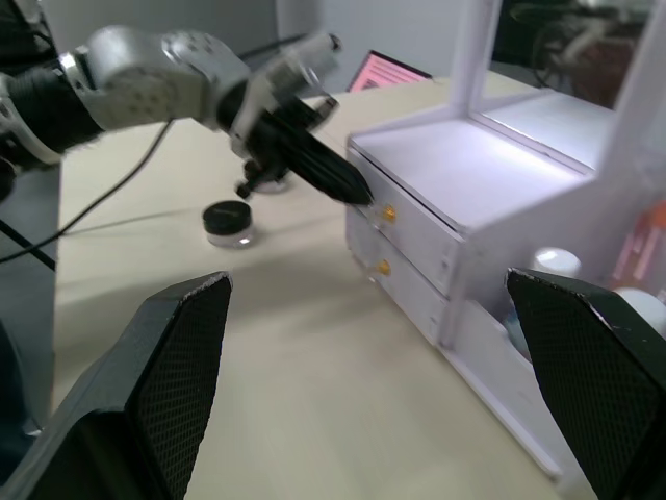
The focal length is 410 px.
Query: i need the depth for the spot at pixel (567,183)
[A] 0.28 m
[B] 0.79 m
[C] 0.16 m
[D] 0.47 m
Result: A
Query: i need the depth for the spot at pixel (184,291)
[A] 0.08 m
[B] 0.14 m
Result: A
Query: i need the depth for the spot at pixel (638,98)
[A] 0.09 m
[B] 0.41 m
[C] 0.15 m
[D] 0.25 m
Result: D
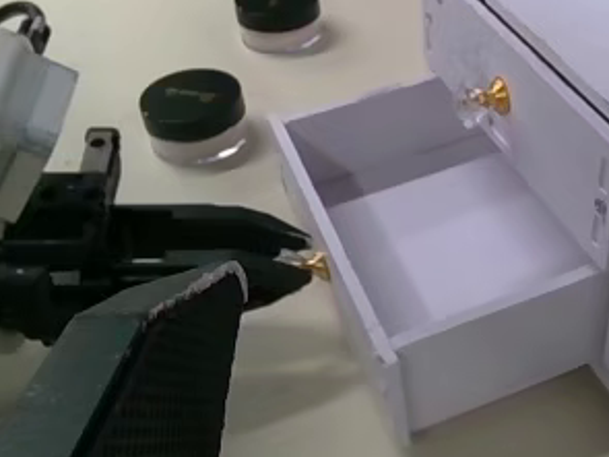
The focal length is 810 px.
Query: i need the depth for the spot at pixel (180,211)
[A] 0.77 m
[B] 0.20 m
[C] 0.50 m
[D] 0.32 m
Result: D
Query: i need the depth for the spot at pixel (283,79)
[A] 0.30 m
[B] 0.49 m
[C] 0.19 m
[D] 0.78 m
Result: B
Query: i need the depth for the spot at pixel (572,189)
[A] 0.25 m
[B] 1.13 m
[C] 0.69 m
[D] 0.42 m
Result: A
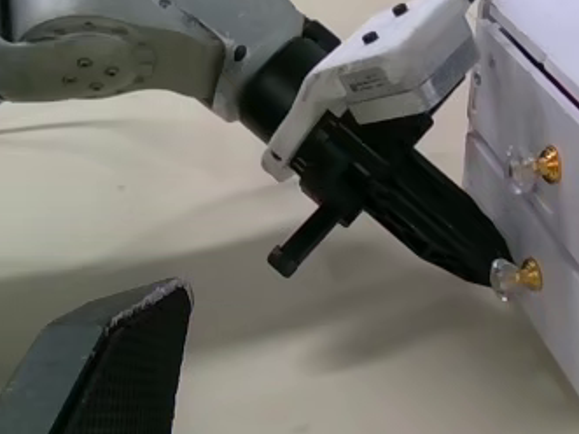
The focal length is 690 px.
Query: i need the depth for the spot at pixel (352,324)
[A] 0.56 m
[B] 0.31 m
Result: B
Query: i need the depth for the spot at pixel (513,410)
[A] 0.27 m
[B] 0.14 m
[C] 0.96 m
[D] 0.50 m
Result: A
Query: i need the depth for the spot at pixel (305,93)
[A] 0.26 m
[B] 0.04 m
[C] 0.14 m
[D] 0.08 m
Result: A
